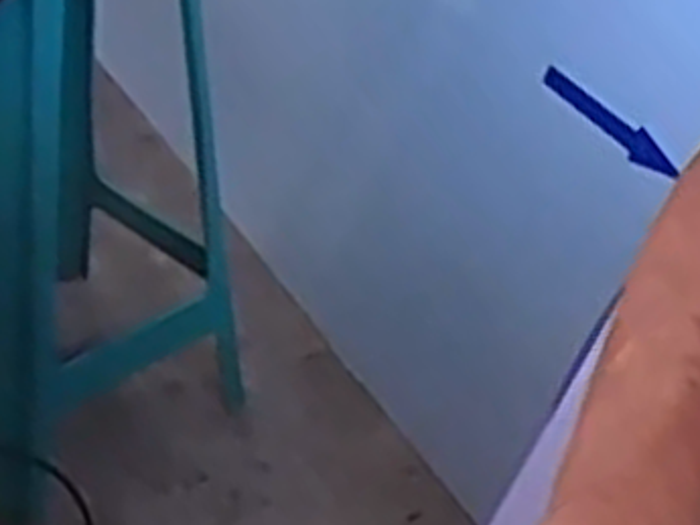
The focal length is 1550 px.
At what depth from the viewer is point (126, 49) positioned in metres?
1.690

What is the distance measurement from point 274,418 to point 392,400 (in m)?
0.173

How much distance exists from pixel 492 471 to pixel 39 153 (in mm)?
706

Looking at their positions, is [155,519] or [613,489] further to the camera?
[155,519]

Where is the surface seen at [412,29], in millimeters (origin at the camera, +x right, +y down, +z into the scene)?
(78, -294, 1973)

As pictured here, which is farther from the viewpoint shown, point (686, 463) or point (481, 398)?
point (481, 398)

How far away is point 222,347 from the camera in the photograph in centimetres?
183.2

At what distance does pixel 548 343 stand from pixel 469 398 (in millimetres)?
128

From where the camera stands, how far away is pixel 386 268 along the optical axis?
78.94 inches

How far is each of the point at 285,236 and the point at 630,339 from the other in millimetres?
1587

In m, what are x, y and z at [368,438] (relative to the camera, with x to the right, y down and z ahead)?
(0.021, 0.214, 1.882)

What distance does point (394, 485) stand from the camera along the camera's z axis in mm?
1824

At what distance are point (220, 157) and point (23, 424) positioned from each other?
454 millimetres

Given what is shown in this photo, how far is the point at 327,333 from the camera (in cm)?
197.9

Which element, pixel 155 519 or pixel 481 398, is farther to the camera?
pixel 481 398

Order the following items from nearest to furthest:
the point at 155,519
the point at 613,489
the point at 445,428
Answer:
the point at 613,489, the point at 155,519, the point at 445,428

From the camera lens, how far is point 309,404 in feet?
6.245

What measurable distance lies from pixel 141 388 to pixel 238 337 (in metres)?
0.166

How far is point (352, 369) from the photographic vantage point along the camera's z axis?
1966 mm

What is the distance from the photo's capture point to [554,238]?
6.701 feet

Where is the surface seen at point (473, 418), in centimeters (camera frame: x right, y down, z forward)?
(15.8, 20.1, 200.1)

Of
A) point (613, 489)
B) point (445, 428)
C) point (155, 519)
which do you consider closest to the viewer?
point (613, 489)

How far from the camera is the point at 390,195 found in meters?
2.002
